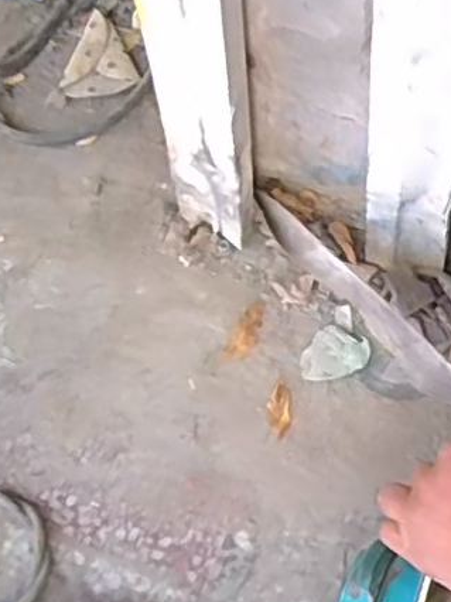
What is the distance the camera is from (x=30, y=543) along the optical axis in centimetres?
71.2

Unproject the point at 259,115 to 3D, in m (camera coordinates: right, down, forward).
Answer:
(0.032, -0.173, 0.754)

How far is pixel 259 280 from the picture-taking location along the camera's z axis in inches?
31.80

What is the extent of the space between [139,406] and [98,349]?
0.074 m

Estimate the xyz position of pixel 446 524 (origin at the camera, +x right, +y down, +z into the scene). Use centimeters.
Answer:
(13.9, 14.2, 50.7)

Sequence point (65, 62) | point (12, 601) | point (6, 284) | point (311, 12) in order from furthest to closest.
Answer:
point (65, 62), point (6, 284), point (12, 601), point (311, 12)

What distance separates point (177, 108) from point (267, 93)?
3.33 inches

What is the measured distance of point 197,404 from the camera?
29.80 inches

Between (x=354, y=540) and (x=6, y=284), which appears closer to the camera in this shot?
(x=354, y=540)

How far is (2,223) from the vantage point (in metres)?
0.894

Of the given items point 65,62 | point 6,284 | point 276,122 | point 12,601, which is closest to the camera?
point 12,601

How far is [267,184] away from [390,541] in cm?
40.7

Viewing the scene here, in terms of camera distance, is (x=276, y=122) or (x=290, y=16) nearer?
(x=290, y=16)

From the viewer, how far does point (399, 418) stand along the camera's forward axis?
2.367 feet

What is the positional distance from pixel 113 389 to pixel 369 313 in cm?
25.7

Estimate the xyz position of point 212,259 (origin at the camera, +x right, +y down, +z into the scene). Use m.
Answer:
(-0.012, -0.042, 0.830)

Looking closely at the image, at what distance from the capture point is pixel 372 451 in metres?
0.712

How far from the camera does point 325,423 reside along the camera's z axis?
73.1 cm

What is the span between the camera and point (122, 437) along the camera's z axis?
754 mm

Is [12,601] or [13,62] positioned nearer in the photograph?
[12,601]

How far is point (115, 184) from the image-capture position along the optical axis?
0.902m

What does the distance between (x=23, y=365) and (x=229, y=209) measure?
0.814 feet

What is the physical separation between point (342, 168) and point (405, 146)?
137 mm
